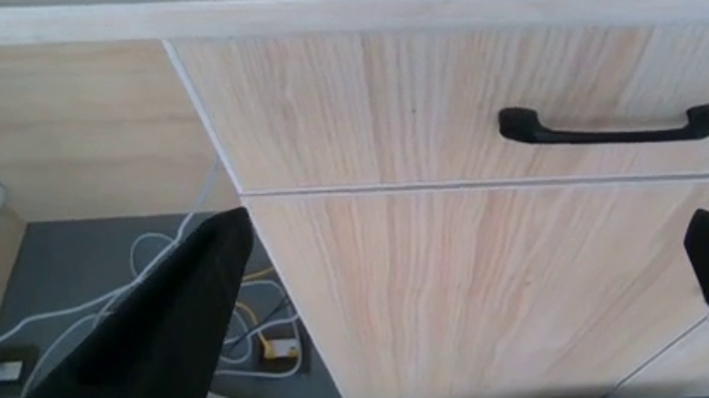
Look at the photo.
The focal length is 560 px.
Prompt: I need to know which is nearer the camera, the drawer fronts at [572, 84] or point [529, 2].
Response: point [529, 2]

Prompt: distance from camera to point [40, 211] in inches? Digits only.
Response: 46.8

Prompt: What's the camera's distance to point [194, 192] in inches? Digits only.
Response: 44.8

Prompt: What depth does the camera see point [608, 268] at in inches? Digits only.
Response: 17.9

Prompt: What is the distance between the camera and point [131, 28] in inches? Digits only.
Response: 10.7

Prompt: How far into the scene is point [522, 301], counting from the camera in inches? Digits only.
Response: 20.1

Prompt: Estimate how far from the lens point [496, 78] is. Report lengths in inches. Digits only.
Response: 10.7

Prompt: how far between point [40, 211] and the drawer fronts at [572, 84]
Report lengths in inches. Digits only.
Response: 45.8

